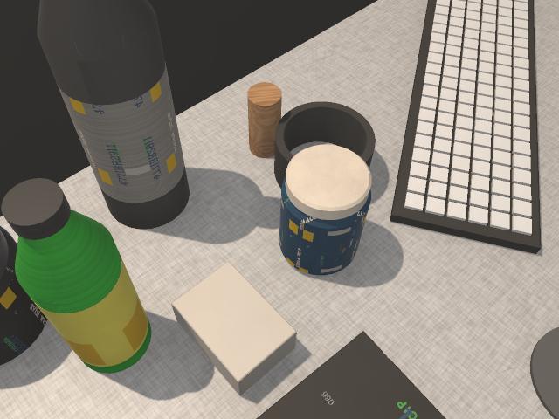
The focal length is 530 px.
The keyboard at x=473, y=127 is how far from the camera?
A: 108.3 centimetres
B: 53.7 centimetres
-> B
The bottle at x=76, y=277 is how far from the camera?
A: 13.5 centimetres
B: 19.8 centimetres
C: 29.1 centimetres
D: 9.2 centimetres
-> C
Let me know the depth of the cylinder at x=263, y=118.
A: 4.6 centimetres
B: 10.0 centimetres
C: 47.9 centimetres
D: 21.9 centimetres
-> C
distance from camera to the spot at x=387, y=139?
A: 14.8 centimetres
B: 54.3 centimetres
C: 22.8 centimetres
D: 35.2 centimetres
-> B
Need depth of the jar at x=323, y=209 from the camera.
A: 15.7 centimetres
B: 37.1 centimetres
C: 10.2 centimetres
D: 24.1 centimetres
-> B
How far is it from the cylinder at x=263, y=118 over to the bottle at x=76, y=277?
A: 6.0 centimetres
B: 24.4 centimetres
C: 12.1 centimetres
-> B
